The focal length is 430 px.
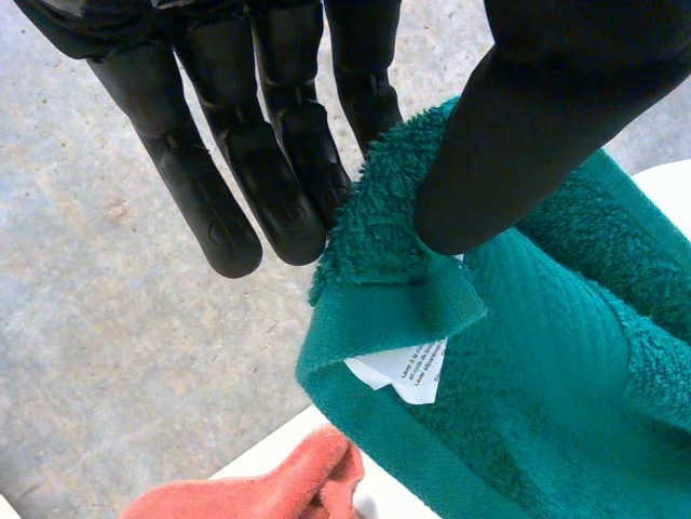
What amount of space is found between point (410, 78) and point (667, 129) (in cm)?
60.8

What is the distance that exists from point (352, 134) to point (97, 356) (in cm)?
51.4

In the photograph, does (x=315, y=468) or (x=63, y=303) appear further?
(x=63, y=303)

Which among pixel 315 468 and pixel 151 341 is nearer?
pixel 315 468

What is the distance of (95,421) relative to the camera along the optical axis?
0.60m

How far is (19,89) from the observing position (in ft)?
1.86

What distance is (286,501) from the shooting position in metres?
0.29

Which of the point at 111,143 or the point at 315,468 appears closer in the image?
the point at 315,468

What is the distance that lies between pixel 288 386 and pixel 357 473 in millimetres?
350

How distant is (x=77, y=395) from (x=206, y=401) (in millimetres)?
177

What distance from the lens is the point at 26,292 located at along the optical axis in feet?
1.89

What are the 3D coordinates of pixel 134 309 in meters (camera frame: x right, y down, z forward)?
(-0.309, 0.068, 0.614)

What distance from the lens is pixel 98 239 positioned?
59.9cm

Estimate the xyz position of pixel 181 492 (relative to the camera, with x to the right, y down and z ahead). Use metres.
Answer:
(-0.132, 0.184, 0.338)

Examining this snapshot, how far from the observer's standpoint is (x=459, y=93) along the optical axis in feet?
2.49

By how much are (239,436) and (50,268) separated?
36.6cm

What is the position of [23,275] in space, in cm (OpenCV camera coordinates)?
(-44.2, 1.6, 57.3)

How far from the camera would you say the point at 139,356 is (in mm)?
617

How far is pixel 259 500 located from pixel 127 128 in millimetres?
536

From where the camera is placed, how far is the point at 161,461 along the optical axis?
627mm

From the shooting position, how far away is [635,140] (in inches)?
34.70
